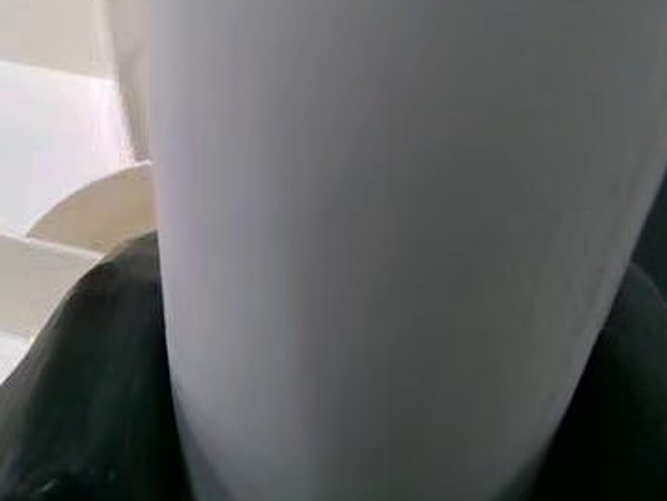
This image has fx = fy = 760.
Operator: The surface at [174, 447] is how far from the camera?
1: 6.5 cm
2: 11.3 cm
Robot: 1: 6.5 cm
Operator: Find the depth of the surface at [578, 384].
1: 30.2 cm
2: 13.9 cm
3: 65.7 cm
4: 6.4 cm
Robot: 4: 6.4 cm
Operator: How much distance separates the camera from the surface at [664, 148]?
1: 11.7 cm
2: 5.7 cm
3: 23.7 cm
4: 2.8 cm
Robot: 2: 5.7 cm
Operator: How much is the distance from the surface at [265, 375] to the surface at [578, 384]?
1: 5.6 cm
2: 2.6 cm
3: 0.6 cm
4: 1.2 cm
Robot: 2: 2.6 cm
